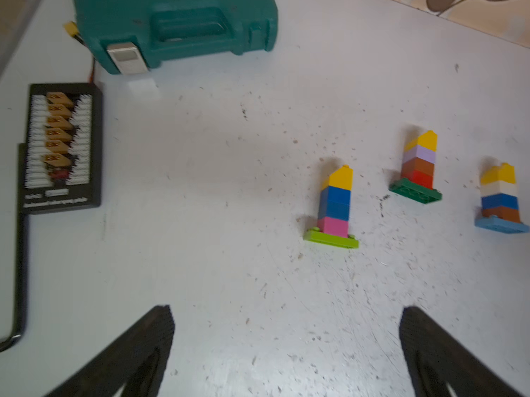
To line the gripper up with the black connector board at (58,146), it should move 0.247 m left and 0.009 m up.
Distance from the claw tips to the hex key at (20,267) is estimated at 0.316 m.
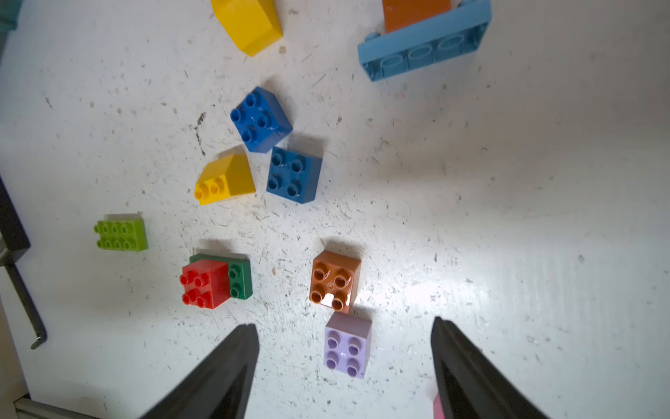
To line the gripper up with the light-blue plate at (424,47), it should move 0.043 m right and 0.102 m up.
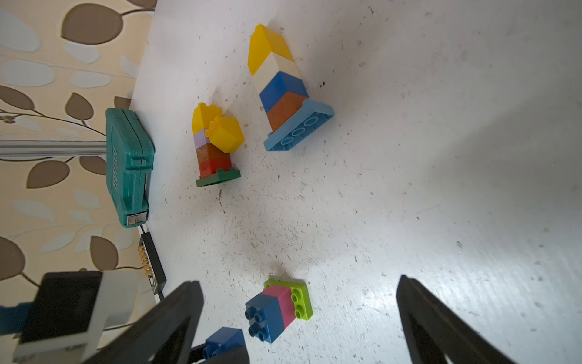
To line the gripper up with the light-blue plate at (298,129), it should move 0.001 m right and 0.044 m up.
